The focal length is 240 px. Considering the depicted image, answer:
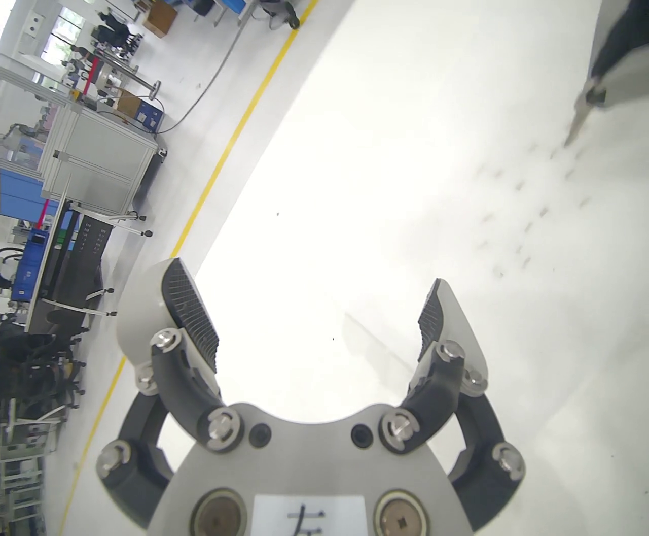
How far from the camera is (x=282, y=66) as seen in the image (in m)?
1.615

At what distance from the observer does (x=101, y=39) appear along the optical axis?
4.597 meters

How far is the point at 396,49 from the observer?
246mm

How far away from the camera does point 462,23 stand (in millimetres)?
208

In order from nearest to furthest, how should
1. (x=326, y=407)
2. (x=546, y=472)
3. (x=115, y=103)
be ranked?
(x=546, y=472)
(x=326, y=407)
(x=115, y=103)

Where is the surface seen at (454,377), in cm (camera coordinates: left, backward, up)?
(-4.6, -7.8, -3.6)

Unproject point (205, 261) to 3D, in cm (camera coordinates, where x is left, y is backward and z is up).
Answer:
(17.4, -38.2, 1.1)

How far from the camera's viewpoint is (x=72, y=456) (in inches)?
116.87

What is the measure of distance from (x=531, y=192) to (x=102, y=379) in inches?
148.52

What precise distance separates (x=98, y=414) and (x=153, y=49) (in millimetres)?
6098

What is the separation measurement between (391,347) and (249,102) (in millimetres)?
2124

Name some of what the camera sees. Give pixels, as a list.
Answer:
- key [575, 126]

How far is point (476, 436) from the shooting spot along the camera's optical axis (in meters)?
0.072

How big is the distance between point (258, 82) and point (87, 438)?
4263 millimetres

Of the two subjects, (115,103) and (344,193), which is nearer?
(344,193)

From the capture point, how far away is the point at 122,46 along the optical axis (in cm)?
504.7

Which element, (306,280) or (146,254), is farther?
(146,254)

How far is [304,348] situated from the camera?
0.819 feet
